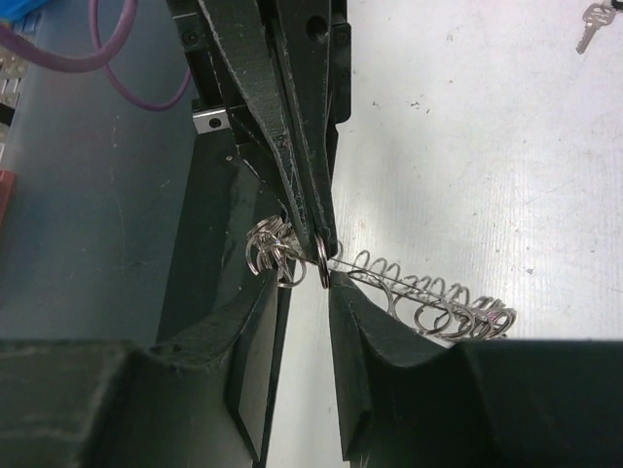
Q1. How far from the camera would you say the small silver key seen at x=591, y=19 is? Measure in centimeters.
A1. 36.5 cm

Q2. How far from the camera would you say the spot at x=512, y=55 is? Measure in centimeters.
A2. 38.2 cm

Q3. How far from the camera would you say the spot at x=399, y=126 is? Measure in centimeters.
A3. 40.5 cm

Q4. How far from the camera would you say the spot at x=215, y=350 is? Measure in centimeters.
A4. 7.3 cm

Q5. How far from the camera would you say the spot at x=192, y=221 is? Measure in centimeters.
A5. 46.1 cm

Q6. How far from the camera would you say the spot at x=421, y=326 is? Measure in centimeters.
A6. 35.4 cm

